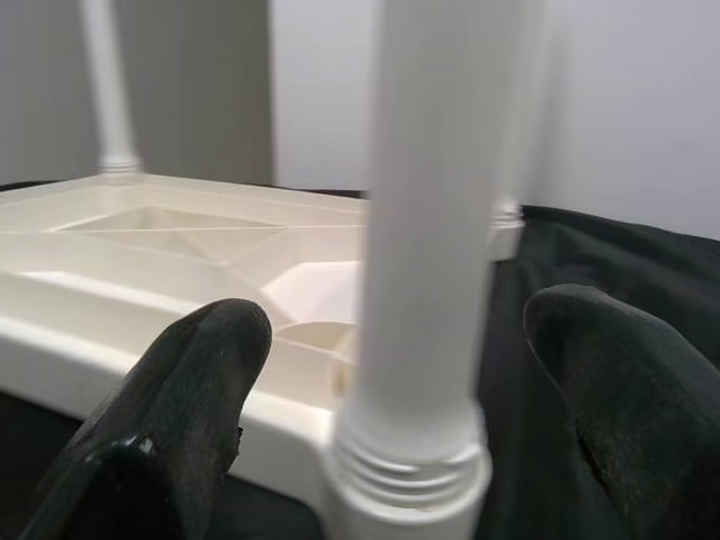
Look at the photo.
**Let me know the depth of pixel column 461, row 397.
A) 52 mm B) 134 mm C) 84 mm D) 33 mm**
B) 134 mm

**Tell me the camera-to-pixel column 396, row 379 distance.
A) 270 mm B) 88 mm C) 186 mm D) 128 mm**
D) 128 mm

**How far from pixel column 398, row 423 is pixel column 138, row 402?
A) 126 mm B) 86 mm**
B) 86 mm

